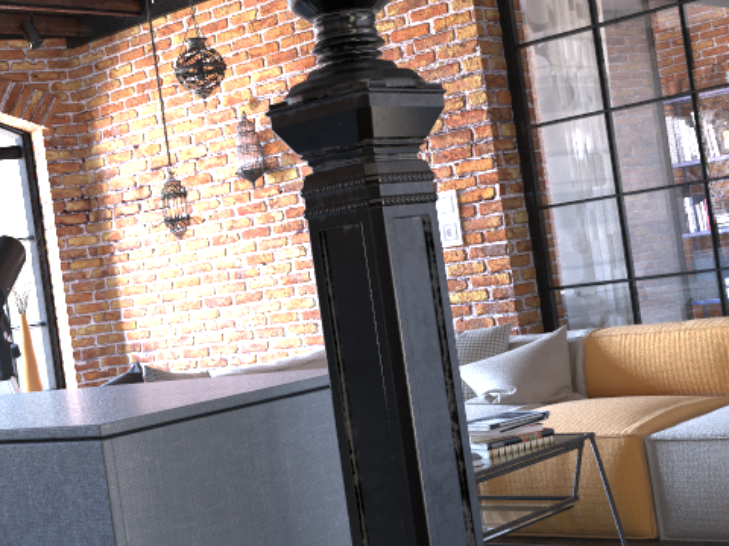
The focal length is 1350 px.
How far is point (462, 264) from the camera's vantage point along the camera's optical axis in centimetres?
625

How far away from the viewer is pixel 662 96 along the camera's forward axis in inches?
225

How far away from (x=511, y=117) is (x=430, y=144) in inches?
15.7

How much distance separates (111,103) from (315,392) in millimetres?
5856

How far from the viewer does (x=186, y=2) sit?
7.25m

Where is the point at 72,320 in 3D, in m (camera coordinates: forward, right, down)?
(7.91, -1.72, 0.28)

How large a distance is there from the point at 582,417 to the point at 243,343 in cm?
291

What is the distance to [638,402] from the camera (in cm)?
481

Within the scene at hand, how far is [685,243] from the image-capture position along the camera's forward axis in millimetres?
5713

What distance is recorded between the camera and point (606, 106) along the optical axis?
5.90 metres

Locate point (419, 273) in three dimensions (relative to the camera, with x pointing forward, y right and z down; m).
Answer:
(1.98, 0.08, 0.00)

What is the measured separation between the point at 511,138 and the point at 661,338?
1.39 metres

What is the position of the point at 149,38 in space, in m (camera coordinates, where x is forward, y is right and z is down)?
(7.54, -1.21, -1.32)

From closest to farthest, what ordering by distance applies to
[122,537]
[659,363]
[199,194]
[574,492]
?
[122,537], [574,492], [659,363], [199,194]

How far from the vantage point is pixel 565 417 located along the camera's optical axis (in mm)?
4783

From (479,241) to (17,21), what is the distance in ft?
10.1

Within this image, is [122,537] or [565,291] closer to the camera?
[122,537]

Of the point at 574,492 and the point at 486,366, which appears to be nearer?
the point at 574,492

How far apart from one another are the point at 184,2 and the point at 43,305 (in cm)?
209

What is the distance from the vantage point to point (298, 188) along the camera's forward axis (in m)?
6.89

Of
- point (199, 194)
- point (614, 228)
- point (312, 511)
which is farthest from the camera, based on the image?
point (199, 194)

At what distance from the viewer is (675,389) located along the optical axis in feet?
16.9

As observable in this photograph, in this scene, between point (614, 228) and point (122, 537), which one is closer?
point (122, 537)
